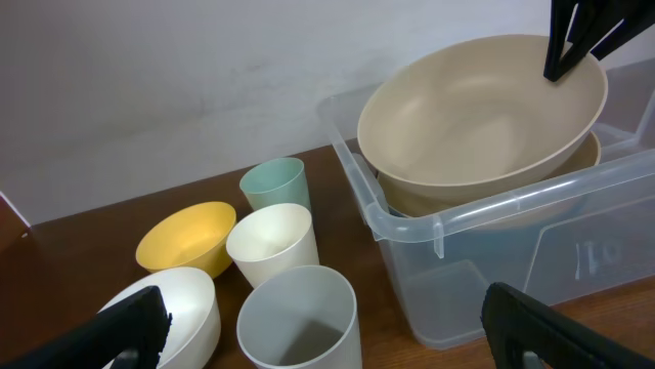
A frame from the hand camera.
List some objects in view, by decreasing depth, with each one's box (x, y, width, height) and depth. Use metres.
1. yellow bowl: [136, 202, 100, 76], 0.437 m
2. green cup: [239, 158, 72, 53], 0.399 m
3. white bowl: [101, 268, 120, 101], 0.326 m
4. white cup: [226, 203, 93, 85], 0.323 m
5. white cup: [236, 265, 125, 104], 0.251 m
6. clear plastic storage bin: [318, 86, 337, 264], 0.203 m

